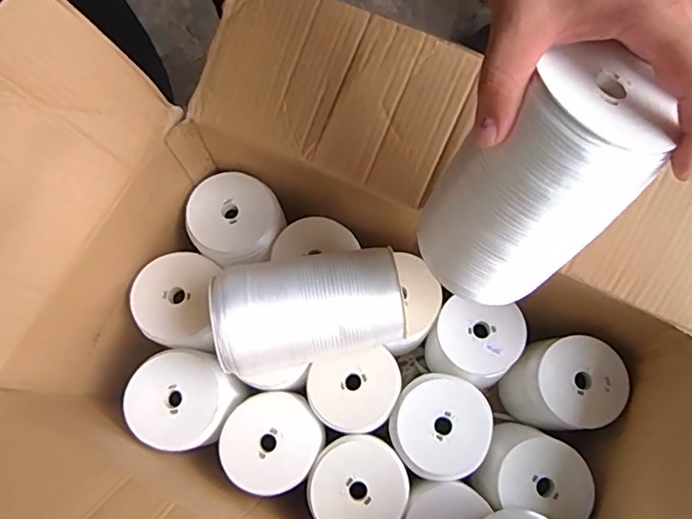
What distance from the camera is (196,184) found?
1.736 feet

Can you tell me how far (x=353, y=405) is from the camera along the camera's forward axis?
0.48 metres

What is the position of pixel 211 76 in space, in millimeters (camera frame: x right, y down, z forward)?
(-111, -152, 441)

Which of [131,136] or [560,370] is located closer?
[131,136]

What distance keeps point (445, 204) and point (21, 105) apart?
30.0cm

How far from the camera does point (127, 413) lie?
0.47 meters

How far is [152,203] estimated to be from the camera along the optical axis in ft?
1.59

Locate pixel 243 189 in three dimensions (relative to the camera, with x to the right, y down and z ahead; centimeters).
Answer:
(-10.1, -7.0, 52.7)

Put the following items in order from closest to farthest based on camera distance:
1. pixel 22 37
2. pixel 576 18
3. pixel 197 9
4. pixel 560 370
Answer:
pixel 576 18
pixel 22 37
pixel 560 370
pixel 197 9

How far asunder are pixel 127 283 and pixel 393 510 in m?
0.32

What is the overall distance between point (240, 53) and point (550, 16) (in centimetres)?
28.4

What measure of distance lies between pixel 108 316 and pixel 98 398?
3.08 inches

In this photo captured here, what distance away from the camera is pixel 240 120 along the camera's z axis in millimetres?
437

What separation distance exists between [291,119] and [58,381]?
0.30 meters

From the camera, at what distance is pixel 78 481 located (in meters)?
0.35

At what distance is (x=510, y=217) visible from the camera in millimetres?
268

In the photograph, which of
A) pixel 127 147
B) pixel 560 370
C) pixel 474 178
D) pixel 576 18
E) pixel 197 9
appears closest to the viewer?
pixel 576 18

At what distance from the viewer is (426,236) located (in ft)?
1.07

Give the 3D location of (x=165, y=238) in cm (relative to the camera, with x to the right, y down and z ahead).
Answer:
(-17.7, -2.1, 52.7)

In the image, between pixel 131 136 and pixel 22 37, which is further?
pixel 131 136

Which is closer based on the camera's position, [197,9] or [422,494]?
[422,494]

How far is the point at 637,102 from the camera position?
0.789ft

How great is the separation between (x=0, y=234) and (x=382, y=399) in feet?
1.08
